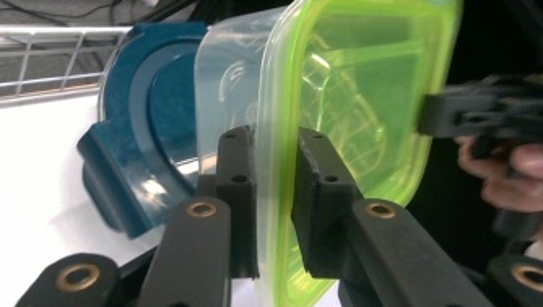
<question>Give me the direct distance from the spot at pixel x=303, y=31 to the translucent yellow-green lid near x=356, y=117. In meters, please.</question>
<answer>0.110</answer>
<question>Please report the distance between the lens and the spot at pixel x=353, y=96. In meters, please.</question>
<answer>0.189</answer>
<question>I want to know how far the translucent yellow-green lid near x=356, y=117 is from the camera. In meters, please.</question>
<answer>0.196</answer>
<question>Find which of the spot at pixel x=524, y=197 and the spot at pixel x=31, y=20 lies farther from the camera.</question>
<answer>spot at pixel x=31, y=20</answer>
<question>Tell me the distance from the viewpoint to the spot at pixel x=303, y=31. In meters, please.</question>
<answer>0.094</answer>
